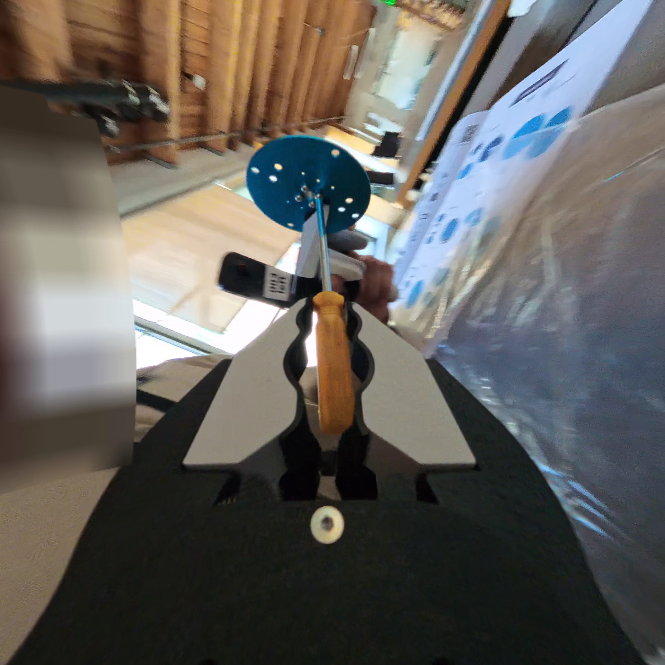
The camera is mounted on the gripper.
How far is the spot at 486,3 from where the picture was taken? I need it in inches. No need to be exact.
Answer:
32
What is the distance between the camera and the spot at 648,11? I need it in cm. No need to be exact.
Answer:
16
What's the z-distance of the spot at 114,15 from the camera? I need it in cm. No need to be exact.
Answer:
239
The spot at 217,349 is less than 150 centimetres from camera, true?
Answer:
Nope.
